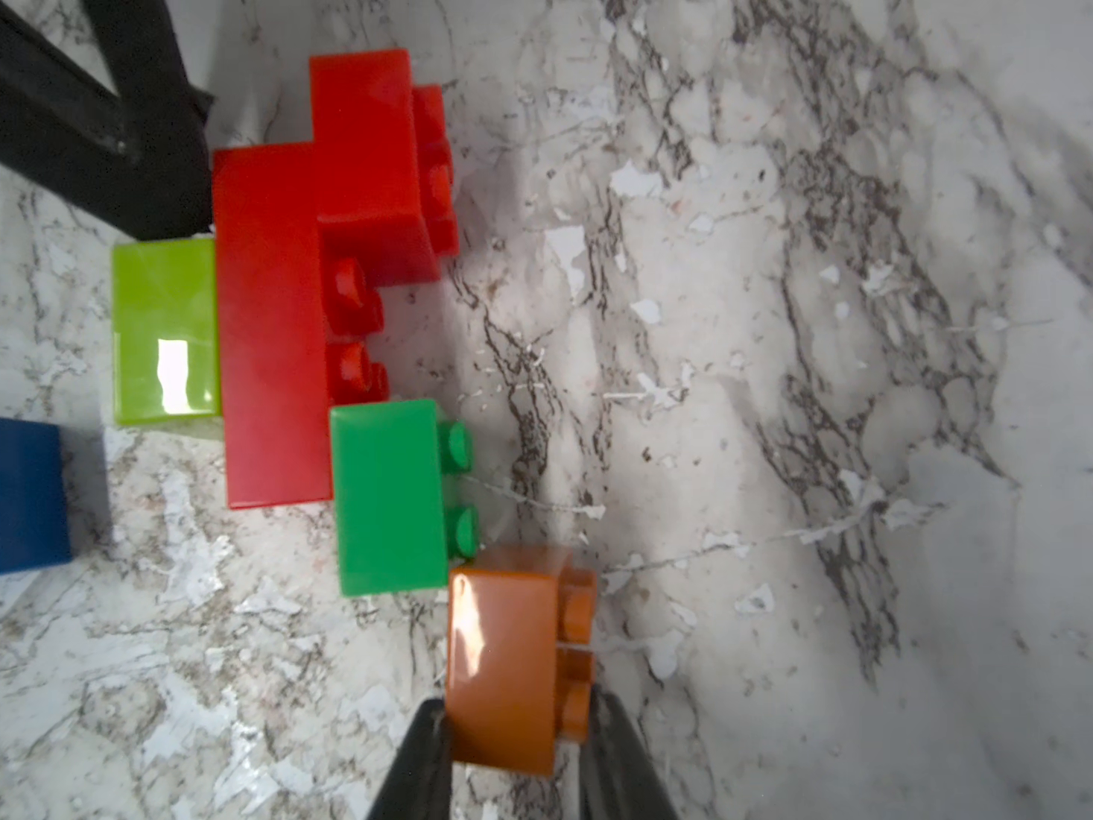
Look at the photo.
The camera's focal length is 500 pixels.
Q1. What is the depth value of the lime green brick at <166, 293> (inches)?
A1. Approximately 3.6 in

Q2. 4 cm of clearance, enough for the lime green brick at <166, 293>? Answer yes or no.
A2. Yes

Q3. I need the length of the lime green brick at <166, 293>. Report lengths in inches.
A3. Approximately 1.2 in

